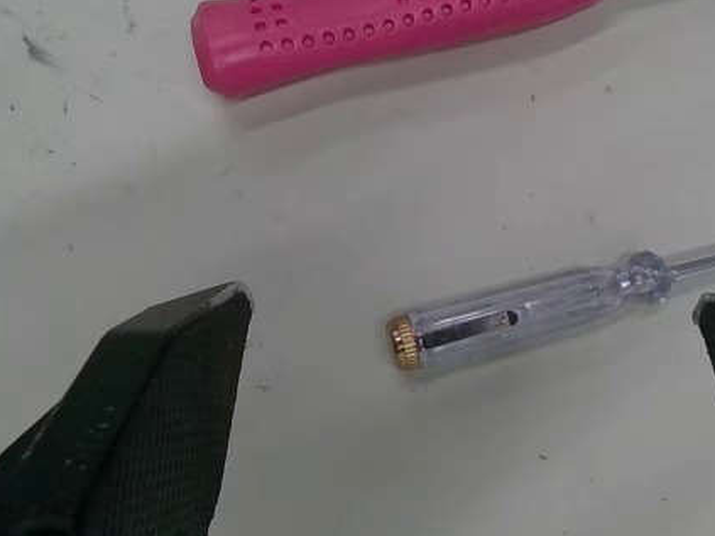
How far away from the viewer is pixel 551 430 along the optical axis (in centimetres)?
15.1

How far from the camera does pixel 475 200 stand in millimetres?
157

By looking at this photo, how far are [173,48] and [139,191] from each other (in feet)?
0.113

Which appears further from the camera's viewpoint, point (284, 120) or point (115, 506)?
point (284, 120)

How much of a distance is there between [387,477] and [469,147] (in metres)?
0.079

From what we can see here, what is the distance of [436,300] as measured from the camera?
0.155 meters

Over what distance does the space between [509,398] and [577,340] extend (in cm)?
2.2

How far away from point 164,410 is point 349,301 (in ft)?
0.276

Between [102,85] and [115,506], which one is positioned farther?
[102,85]

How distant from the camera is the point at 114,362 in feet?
0.236

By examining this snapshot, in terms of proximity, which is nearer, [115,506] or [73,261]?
[115,506]

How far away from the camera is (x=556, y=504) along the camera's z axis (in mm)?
145

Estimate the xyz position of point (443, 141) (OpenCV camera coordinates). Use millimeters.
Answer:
(21, -30, 157)

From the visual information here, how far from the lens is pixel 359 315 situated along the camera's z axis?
153mm

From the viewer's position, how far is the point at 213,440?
0.087m

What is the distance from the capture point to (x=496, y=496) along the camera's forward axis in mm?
148

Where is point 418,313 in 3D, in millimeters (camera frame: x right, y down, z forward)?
(14, 11, 154)

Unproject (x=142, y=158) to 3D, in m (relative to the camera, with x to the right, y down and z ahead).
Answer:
(-0.048, -0.025, 0.154)

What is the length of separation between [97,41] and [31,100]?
20 millimetres

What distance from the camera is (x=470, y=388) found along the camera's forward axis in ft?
0.499

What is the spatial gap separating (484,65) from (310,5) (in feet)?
0.142
